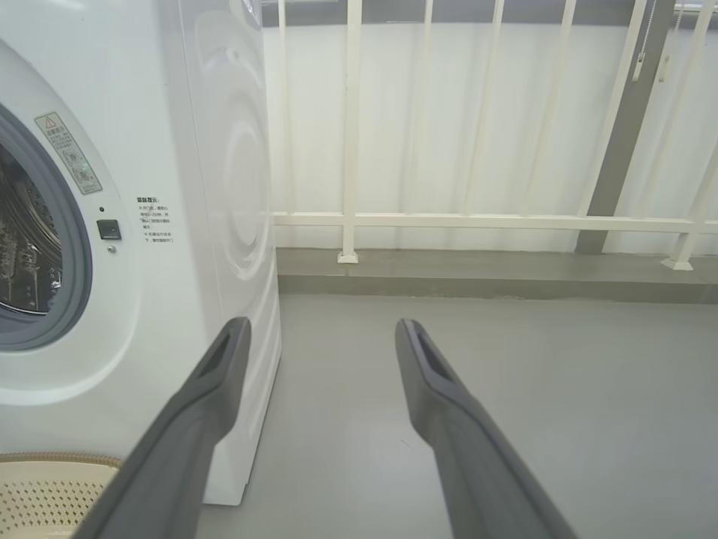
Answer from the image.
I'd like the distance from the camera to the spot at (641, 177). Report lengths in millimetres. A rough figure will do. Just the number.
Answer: 1380
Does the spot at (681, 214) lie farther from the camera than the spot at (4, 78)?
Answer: Yes
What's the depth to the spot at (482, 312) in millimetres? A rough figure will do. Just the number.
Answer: 1175
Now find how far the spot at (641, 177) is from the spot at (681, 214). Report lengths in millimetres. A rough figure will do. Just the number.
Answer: 176
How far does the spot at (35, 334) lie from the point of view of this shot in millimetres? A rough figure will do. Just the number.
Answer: 407
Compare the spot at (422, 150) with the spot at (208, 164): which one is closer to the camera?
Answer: spot at (208, 164)
